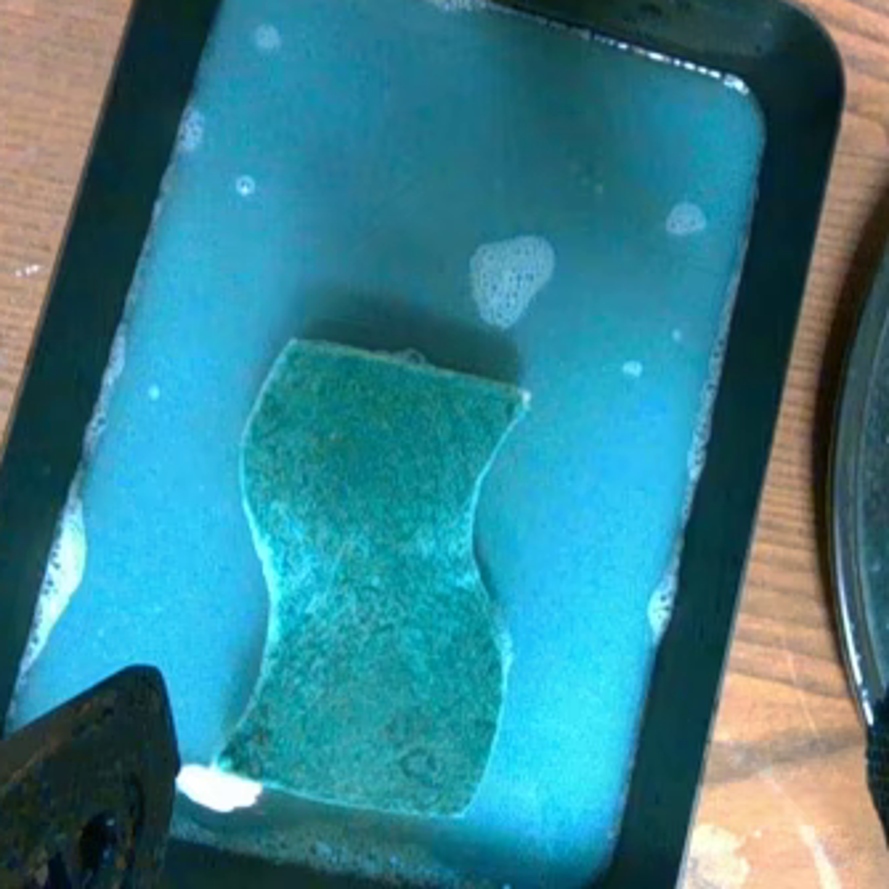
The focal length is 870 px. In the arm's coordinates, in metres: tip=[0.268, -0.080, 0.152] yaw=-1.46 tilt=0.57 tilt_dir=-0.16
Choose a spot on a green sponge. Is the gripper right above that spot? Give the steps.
Green sponge: at (375, 558)
Going straight down, the gripper lands at: (431, 578)
Gap right in the image ≈ -0.016 m
Gap up in the image ≈ 0.005 m
Image right, in the arm's axes = (cos(yaw), sin(yaw)) = (cos(-1.46), sin(-1.46)) = (0.111, -0.994)
Image up, in the arm's axes = (-sin(yaw), cos(yaw)) = (0.994, 0.111)
Move = gap right × image right + gap up × image up = -0.016 × (0.111, -0.994) + 0.005 × (0.994, 0.111) = (0.003, 0.016) m
Target = tip + move = (0.268, -0.080) + (0.003, 0.016) = (0.271, -0.064) m
Length of the move = √(0.003² + 0.016²) = 0.016 m
Lined up (within 0.02 m)? 0.016 < 0.02, so yes
